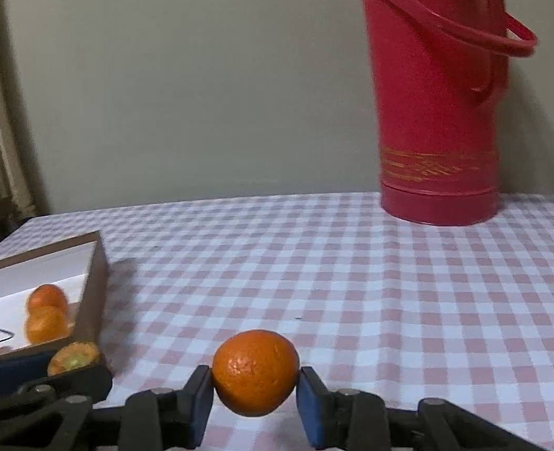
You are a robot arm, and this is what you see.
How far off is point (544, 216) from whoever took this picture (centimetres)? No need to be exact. 39 centimetres
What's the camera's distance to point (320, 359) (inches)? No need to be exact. 9 inches
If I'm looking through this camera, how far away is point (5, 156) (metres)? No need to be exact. 0.67 metres
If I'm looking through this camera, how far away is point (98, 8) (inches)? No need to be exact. 22 inches
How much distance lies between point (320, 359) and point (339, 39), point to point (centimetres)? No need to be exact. 44 centimetres
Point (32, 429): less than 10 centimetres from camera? yes
